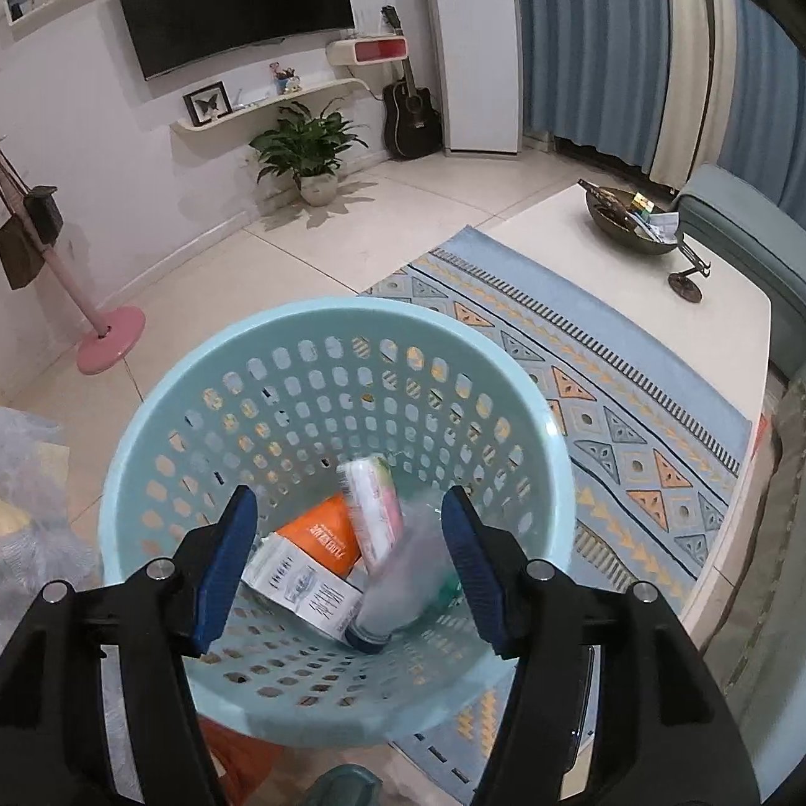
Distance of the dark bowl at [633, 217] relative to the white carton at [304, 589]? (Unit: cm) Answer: I get 91.3 centimeters.
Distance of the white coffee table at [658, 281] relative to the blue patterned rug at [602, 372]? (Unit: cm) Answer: I get 34.7 centimeters.
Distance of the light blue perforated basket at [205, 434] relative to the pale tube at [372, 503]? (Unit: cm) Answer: I get 15.3 centimeters.
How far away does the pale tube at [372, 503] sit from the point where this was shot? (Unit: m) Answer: It's 0.326 meters away.
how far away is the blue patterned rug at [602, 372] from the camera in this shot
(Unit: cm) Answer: 47.6 centimeters, roughly.
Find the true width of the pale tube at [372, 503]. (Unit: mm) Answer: I'd estimate 44 millimeters.
